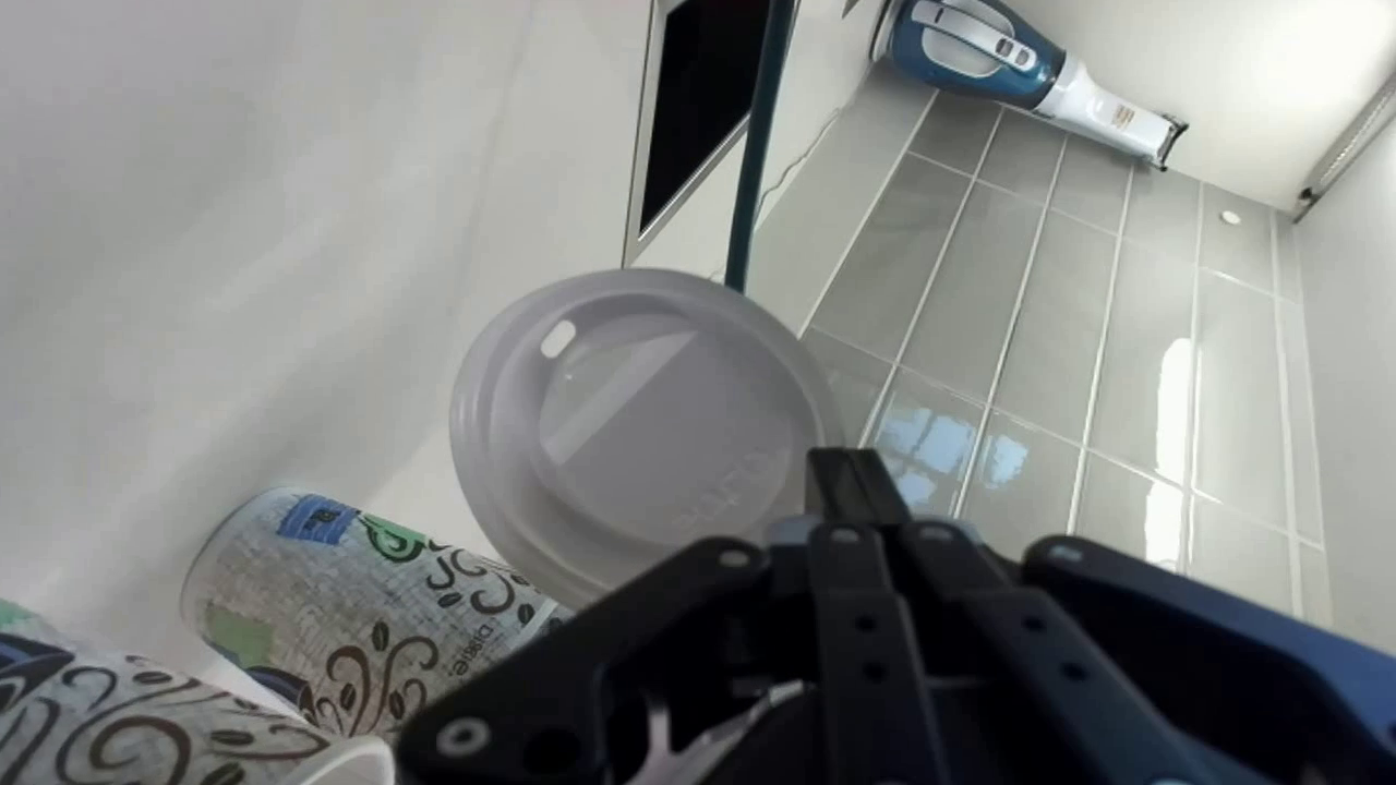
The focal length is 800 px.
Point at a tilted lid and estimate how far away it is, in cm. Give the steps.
Position in the image: (649, 436)
Opposite edges: (460, 485), (808, 352)
Size in the image = sqrt((808 - 460)**2 + (485 - 352)**2) = 373 px
True size ~ 8.8 cm
Distance = focal length * true size / size in the image = 800 * 8.8 / 373 = 18.9 cm
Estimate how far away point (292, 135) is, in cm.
22.7
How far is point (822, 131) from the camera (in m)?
1.04
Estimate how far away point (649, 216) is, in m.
0.54
